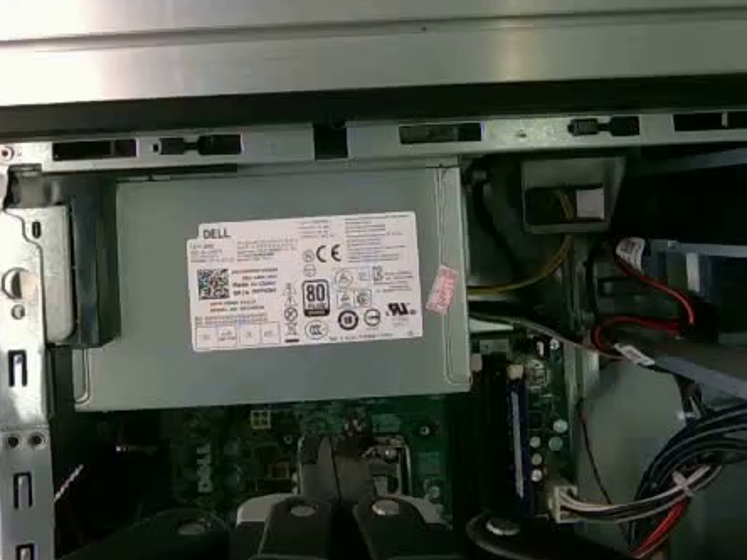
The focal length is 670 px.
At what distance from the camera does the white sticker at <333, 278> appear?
0.223 m
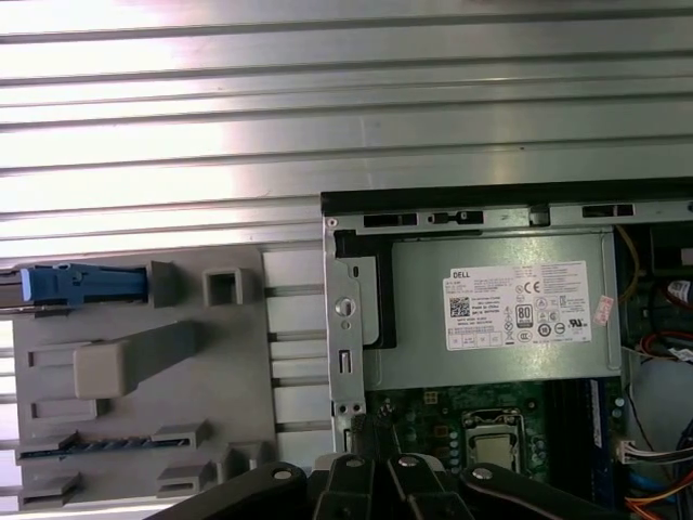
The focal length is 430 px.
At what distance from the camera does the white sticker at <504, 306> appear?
0.223 m
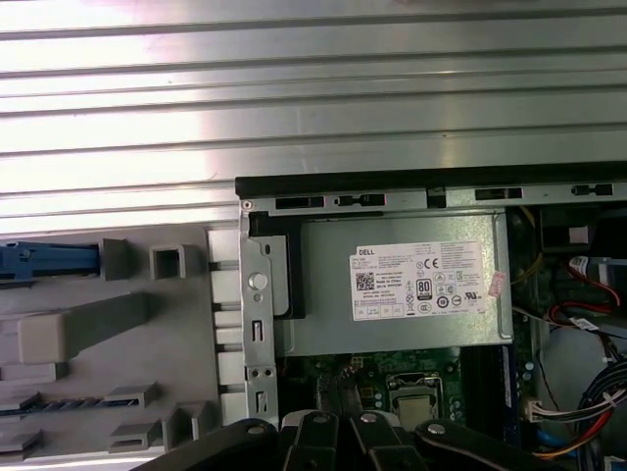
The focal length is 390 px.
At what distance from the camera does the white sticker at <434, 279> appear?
0.224 m
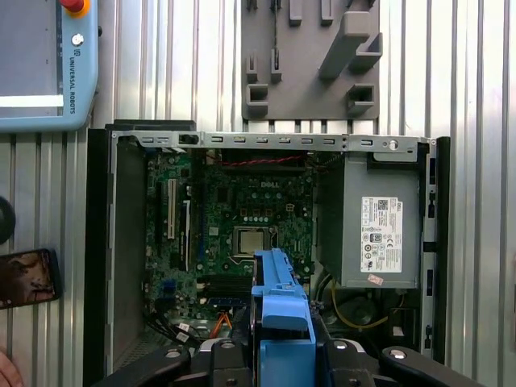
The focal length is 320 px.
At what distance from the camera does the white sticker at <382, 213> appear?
0.327 m
